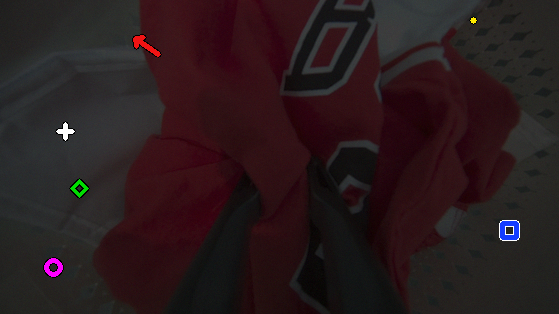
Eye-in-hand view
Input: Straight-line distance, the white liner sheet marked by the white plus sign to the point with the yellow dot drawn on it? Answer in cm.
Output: 23.8 cm
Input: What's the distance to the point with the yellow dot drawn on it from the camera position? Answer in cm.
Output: 13.2 cm
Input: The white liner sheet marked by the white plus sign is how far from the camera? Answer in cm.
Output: 8.9 cm
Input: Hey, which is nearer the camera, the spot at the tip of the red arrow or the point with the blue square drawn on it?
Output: the spot at the tip of the red arrow
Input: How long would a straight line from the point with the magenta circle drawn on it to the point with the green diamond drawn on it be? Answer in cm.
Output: 3.7 cm
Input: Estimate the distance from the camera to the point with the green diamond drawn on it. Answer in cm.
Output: 10.0 cm
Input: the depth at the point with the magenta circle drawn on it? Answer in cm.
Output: 9.0 cm
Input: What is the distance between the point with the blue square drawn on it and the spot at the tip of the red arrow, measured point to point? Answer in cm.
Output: 22.3 cm
